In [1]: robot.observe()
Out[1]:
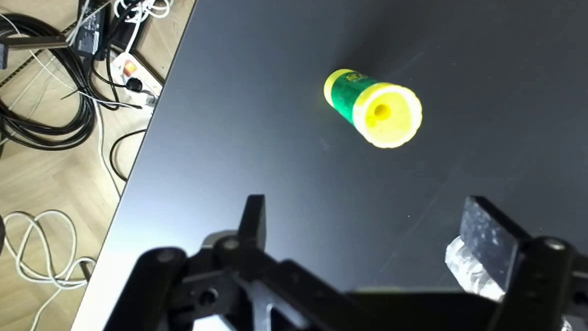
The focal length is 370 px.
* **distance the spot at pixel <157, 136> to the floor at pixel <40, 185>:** 101.2 centimeters
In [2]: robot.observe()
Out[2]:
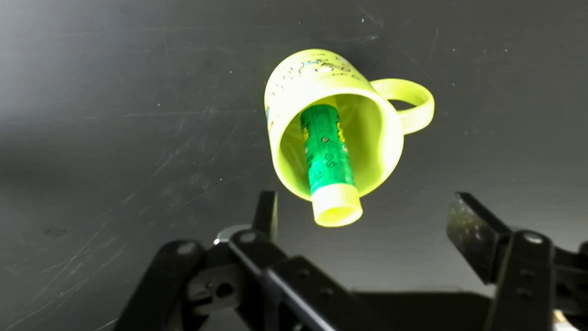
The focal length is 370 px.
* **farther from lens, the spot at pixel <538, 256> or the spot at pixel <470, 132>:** the spot at pixel <470, 132>
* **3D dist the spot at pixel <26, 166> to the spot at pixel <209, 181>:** 15.5 centimeters
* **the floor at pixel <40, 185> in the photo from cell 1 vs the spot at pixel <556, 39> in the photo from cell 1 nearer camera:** the spot at pixel <556, 39> in the photo from cell 1
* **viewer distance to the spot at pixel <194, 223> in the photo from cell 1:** 31.2 centimeters
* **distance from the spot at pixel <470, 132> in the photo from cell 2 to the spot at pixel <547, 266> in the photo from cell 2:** 29.2 centimeters
